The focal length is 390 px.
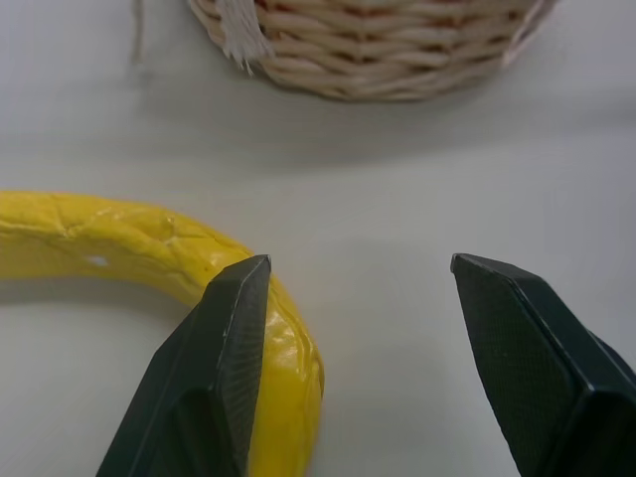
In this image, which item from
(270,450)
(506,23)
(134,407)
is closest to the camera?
(134,407)

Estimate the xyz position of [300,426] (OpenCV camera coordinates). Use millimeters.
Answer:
(-4, 46, 96)

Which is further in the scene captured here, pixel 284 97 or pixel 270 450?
pixel 284 97

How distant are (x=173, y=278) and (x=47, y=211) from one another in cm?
4.2

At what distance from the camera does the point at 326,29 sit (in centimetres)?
14.7

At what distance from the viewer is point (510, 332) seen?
2.85 inches

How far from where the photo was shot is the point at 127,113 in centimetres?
18.1

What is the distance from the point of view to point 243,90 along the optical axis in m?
0.188

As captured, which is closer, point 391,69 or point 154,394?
point 154,394

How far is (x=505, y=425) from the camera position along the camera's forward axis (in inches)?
2.90

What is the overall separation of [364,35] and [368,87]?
22 millimetres

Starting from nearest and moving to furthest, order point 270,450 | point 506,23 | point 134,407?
point 134,407, point 270,450, point 506,23

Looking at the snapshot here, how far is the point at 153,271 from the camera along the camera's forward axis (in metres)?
0.116

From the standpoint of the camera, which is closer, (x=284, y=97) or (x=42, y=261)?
(x=42, y=261)

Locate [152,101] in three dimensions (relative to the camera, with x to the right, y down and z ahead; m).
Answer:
(-0.077, -0.066, 0.184)

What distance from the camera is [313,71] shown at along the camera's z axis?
164mm

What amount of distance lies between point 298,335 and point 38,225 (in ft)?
0.267

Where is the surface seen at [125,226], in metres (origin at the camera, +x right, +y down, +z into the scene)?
(-0.055, -0.004, 0.113)

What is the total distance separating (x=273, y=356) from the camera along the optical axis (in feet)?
0.329

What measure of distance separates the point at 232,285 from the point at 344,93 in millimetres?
123

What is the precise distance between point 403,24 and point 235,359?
0.129 meters

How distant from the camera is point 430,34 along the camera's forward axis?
0.141 metres

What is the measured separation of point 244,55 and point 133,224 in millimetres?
96
